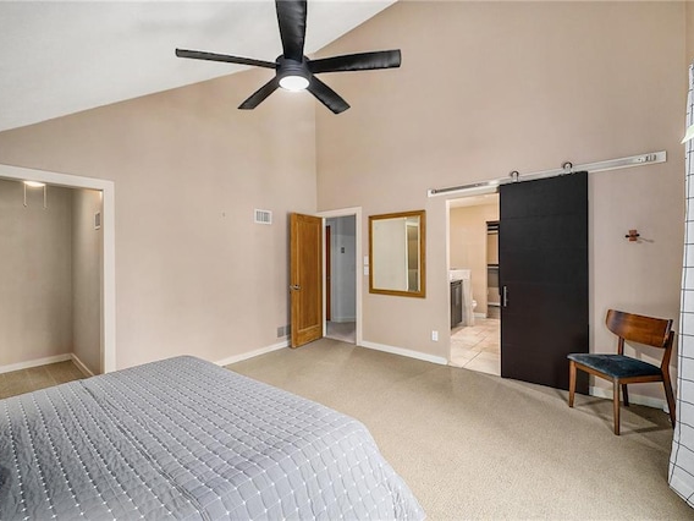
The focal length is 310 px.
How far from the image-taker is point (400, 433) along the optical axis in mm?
2482

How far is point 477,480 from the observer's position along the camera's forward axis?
6.44ft

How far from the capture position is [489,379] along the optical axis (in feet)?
11.7

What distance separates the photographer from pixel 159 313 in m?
3.42

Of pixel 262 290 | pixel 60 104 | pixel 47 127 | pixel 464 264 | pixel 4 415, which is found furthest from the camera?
pixel 464 264

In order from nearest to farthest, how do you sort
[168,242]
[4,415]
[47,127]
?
1. [4,415]
2. [47,127]
3. [168,242]

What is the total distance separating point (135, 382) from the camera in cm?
183

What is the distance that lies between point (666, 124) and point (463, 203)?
13.6ft

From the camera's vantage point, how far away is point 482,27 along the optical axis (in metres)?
3.74

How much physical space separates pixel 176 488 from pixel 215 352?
3.19 metres

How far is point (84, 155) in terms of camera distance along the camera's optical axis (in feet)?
9.53

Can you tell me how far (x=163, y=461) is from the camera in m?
1.11

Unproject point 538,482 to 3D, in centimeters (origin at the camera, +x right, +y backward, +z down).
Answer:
(115, -195, 134)

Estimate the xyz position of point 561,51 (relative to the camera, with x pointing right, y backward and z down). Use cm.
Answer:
(217, -329, -212)

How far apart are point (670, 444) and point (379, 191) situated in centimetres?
379

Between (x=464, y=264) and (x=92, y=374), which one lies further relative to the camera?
(x=464, y=264)

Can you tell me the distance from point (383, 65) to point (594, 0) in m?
2.57

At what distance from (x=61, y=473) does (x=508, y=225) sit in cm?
392

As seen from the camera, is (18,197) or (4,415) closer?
(4,415)

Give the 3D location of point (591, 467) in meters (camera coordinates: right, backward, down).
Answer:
(1.57, -2.09, 1.33)

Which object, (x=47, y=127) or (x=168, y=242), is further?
(x=168, y=242)

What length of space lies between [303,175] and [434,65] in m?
2.40

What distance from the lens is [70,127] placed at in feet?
9.23
